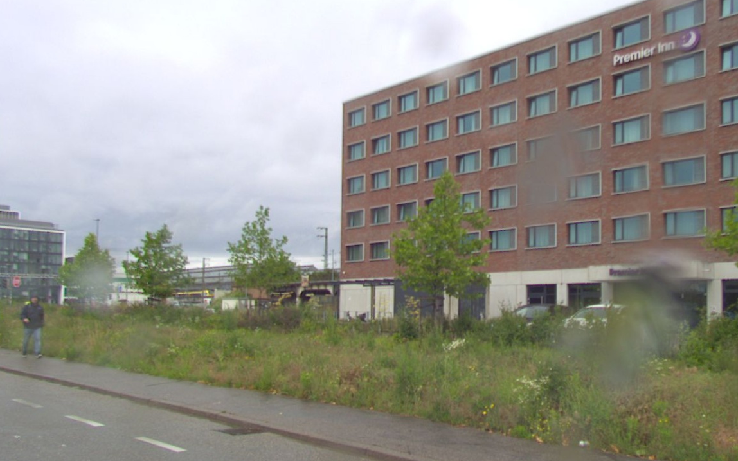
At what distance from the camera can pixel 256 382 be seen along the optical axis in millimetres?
11584

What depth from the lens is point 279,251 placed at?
28.3 meters

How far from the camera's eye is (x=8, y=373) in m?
14.3

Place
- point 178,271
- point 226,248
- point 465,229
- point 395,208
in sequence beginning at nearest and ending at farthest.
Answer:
point 465,229 < point 226,248 < point 178,271 < point 395,208

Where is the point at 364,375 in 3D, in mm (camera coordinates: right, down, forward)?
(-62, 2409, 10842)

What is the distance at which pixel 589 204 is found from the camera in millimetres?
41022

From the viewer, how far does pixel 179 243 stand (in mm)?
35962

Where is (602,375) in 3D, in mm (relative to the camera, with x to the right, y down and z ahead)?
(3335, 1998, 8840)

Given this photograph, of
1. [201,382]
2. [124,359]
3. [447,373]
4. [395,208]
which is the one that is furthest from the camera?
[395,208]

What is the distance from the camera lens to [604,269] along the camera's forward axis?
37.1 m

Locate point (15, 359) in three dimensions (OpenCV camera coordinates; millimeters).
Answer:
(-9093, 3256, 16983)

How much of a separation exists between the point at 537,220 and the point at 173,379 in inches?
1358

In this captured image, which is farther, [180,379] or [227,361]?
[227,361]

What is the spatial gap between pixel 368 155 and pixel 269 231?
3182cm

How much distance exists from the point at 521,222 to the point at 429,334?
2856 centimetres

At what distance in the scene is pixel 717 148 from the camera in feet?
116

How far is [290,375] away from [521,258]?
35.4 meters

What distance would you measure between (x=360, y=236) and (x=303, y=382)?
154 ft

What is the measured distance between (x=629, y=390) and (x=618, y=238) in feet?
109

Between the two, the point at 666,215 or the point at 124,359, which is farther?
the point at 666,215

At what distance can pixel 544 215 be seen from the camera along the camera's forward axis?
43.5m

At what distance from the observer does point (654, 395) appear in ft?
25.2

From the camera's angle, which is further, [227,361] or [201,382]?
[227,361]
